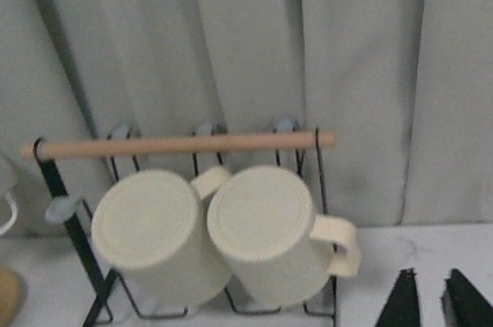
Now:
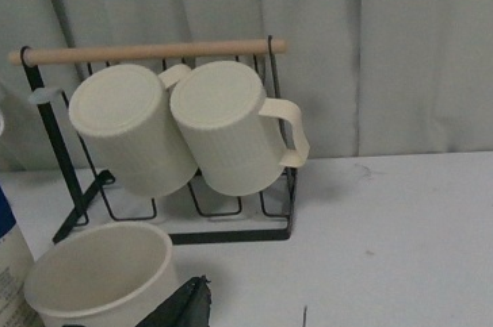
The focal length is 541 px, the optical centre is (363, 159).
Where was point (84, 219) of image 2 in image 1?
[107, 314]
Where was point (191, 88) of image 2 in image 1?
[231, 204]
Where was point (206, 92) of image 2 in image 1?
[248, 209]
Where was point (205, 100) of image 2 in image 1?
[247, 220]
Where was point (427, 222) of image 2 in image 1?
hidden
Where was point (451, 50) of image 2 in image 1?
out of view
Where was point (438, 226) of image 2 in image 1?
out of view
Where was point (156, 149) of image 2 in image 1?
[191, 269]
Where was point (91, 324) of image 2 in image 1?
out of view
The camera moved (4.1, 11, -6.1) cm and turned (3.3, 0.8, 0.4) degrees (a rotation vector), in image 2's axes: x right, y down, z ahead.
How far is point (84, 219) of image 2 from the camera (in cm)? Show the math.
Match in image 1: (107, 314)
Lens distortion: small
With the camera's turn undone = (107, 314) rotated by (-3.3, -0.8, -0.4) degrees = (94, 351)
Parallax in y = 351 - 219 = 132 px
Pixels from centre = 351 - 159 = 192 px
Depth = (focal length × move down - pixels from centre × move ahead) / parallax = (541 × 11 - 192 × (-6.1)) / 132 = (5951 - (-1171.2)) / 132 = 7122.2 / 132 = 54.0 cm
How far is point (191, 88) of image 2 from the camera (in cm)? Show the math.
Match in image 1: (231, 204)
Lens distortion: small
With the camera's turn undone = (231, 204) rotated by (-3.3, -0.8, -0.4) degrees = (223, 237)
Parallax in y = 237 - 88 = 149 px
Pixels from centre = 237 - 159 = 78 px
Depth = (focal length × move down - pixels from centre × move ahead) / parallax = (541 × 11 - 78 × (-6.1)) / 149 = (5951 - (-475.8)) / 149 = 6426.8 / 149 = 43.1 cm
